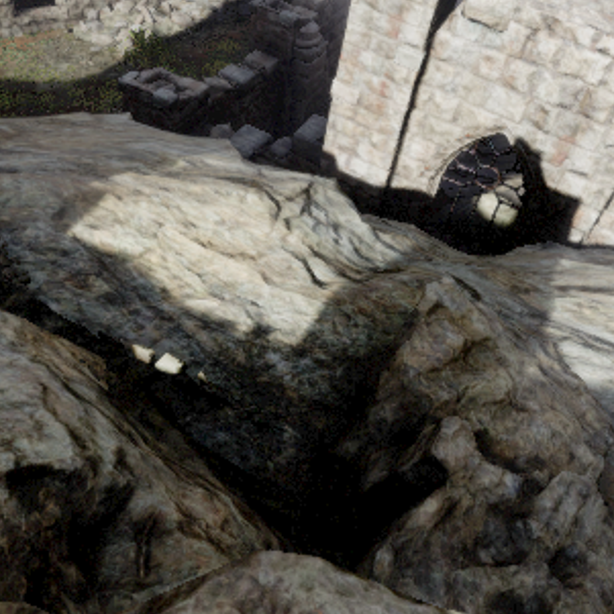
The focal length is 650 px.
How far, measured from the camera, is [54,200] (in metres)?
5.74

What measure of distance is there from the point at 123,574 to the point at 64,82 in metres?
21.2

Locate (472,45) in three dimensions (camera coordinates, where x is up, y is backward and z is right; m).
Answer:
(3.93, -9.34, 2.45)

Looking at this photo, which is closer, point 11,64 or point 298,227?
point 298,227

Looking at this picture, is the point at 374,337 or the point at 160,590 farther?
the point at 374,337

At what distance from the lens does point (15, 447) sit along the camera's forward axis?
10.1 feet

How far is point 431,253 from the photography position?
7235 mm

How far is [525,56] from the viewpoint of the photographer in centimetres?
907

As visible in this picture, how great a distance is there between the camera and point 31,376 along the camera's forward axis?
12.1 ft

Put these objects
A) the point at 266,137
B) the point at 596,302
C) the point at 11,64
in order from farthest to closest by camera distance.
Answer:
1. the point at 11,64
2. the point at 266,137
3. the point at 596,302

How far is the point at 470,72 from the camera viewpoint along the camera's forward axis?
963 cm

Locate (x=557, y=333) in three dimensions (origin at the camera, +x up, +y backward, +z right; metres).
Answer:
(-0.19, -5.70, 2.16)

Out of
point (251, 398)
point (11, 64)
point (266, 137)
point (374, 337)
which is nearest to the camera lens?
point (251, 398)

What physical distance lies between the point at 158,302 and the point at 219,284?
0.53m

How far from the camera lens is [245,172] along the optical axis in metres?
6.84

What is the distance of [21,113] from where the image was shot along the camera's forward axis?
19778mm

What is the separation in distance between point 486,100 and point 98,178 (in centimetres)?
634

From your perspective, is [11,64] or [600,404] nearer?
[600,404]

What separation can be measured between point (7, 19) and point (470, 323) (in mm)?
24027

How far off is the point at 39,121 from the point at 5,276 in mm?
4775

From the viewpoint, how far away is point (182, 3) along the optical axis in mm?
24880

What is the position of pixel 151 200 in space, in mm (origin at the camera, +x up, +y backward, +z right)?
(1010, -5920, -1433)

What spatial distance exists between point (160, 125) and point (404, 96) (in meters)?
5.71
